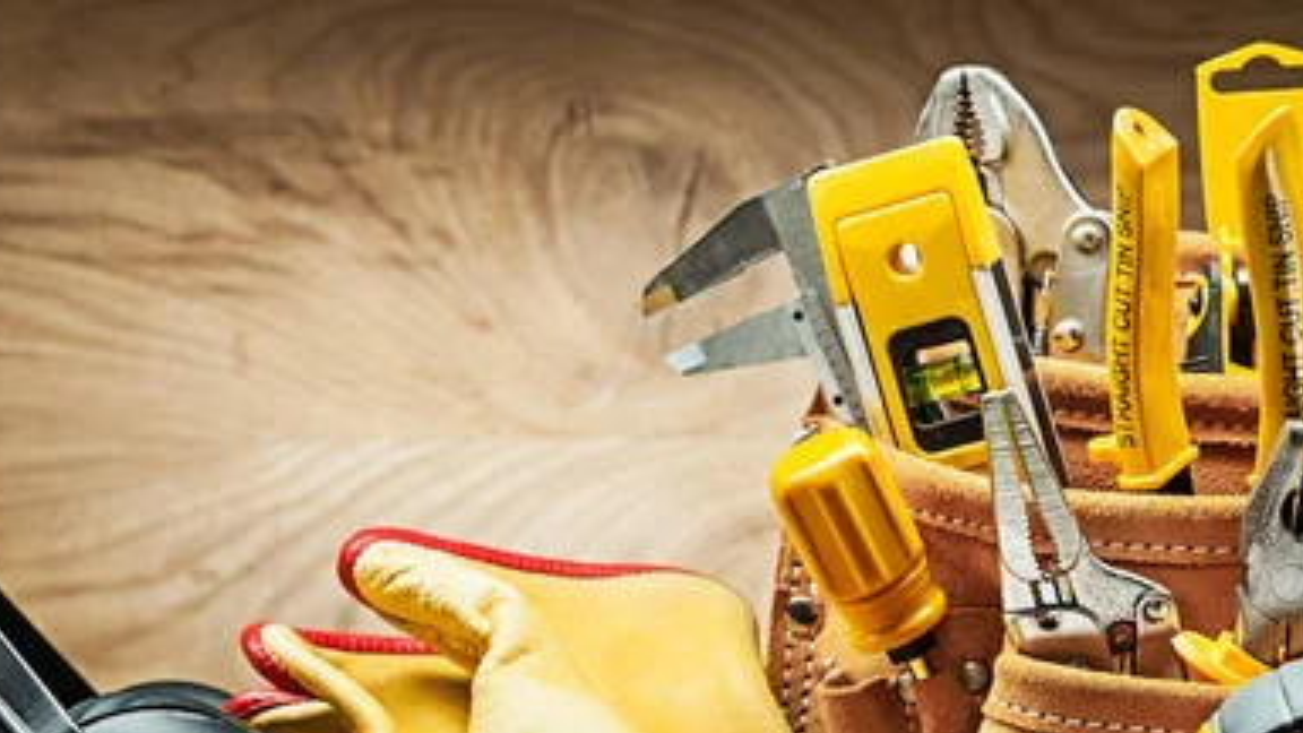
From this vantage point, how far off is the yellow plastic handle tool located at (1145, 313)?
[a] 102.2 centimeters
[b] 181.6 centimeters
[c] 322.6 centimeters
[a]

